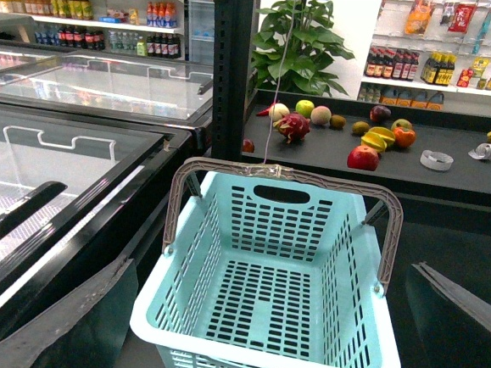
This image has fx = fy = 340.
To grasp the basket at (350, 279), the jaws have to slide right.
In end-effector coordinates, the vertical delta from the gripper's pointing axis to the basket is 28 centimeters down.
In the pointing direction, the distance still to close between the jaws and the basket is 30 centimeters.
